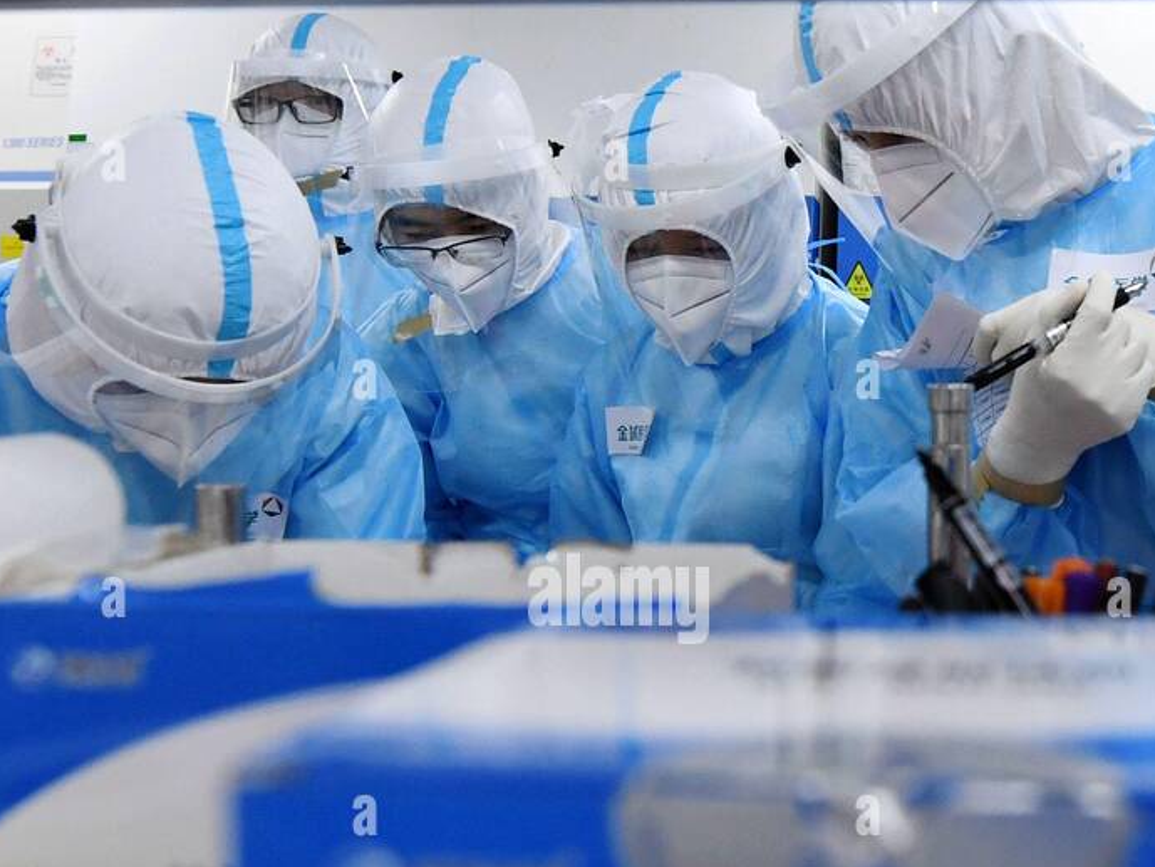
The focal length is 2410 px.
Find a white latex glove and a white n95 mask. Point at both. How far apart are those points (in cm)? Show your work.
White latex glove: at (1073, 394), depth ≈ 158.8 cm
White n95 mask: at (170, 428), depth ≈ 183.9 cm
Difference across the image ≈ 64.0 cm
Depth difference = 183.9 − 158.8 = 25.1 cm
Distance = √(difference across the image² + depth difference²) = √(64.0² + 25.1²) = 68.7 cm
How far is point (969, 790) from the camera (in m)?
0.82
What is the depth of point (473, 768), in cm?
82.3
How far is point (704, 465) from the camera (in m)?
2.22
